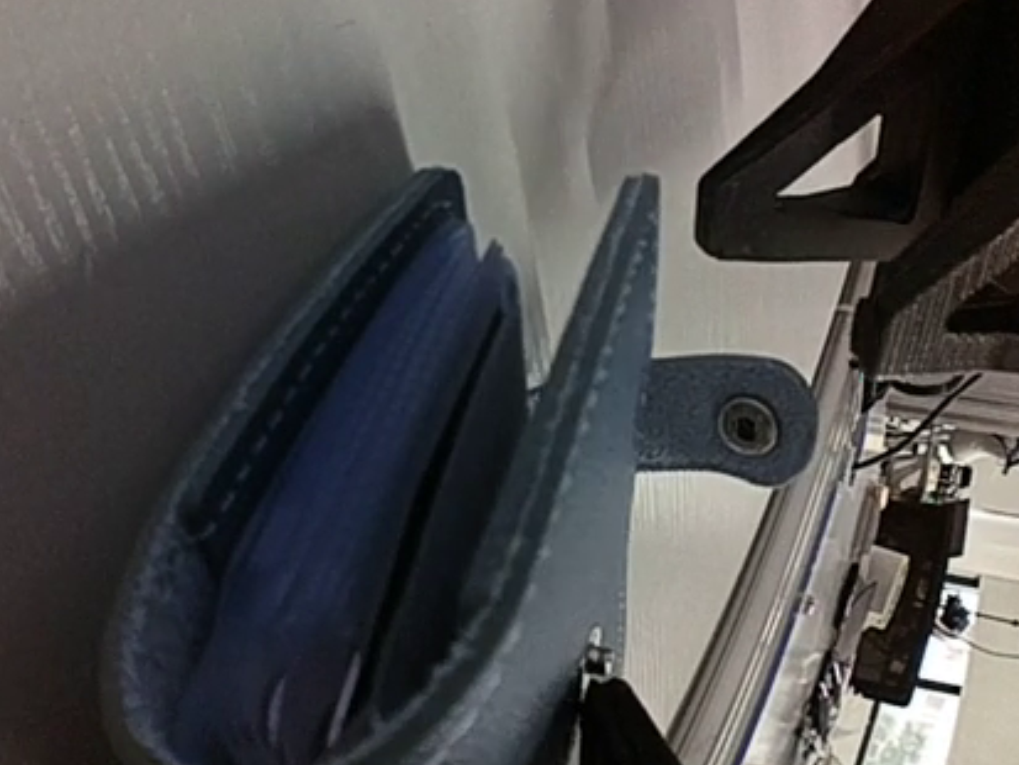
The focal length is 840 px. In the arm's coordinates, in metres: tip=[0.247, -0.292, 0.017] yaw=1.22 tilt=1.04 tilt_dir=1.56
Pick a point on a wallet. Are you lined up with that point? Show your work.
Wallet: pixel (371, 600)
Spot straight below the gripper: (458, 723)
Error right in the image ≈ -0.019 m
Error up in the image ≈ 0.027 m
Image right, in the arm's axes = (cos(yaw), sin(yaw)) = (cos(1.22), sin(1.22)) = (0.344, 0.939)
Image up, in the arm's axes = (-sin(yaw), cos(yaw)) = (-0.939, 0.344)
Move = error right × image right + error up × image up = -0.019 × (0.344, 0.939) + 0.027 × (-0.939, 0.344) = (-0.032, -0.009) m
New position = tip + move = (0.247, -0.292) + (-0.032, -0.009) = (0.215, -0.301) m
Length of the move = √((-0.032)² + (-0.009)²) = 0.033 m
Lined up (within 0.02 m)? 0.033 ≥ 0.02, so no
